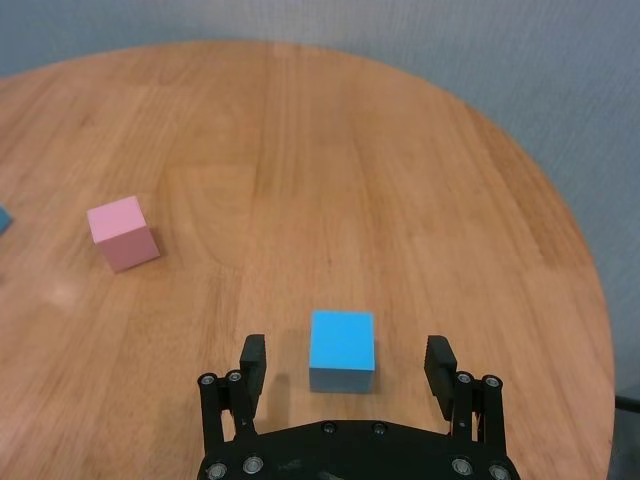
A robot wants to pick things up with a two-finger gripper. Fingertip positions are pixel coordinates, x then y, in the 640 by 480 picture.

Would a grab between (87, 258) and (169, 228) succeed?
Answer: Yes

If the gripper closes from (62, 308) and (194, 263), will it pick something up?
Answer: No

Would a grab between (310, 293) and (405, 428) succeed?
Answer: Yes

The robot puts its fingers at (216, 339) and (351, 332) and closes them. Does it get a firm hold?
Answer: No

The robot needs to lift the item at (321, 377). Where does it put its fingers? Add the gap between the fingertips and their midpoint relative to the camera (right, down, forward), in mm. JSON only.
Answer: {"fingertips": [[289, 357], [390, 361]], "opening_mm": 53, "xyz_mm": [10, 61, 205]}

